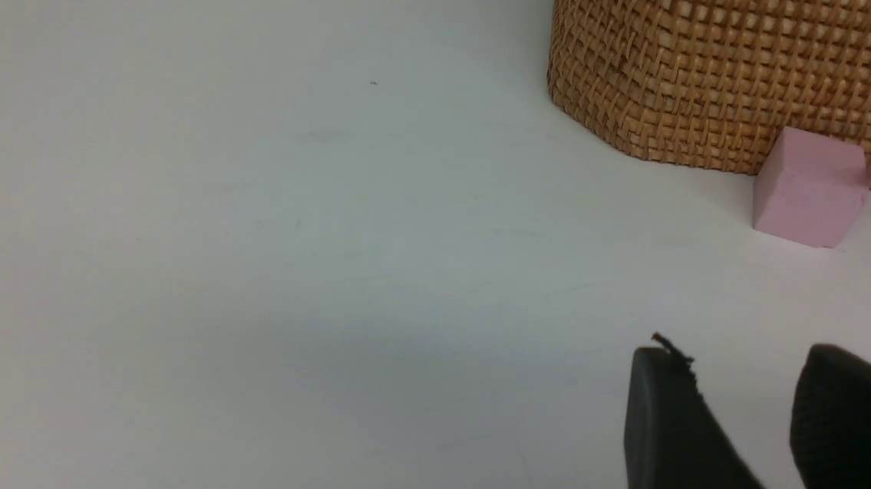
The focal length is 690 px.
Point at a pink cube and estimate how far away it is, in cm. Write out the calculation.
Pixel: (811, 187)
Edges: (758, 173), (864, 205)
Span in pixels = sqrt((864 - 758)^2 + (205 - 173)^2) = 111 px
Actual span: about 4.5 cm
Distance from the camera = focal length * actual span / span in pixels = 690 * 4.5 / 111 = 28.0 cm
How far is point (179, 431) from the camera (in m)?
0.211
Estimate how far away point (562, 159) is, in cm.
32.4
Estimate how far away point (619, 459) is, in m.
0.221
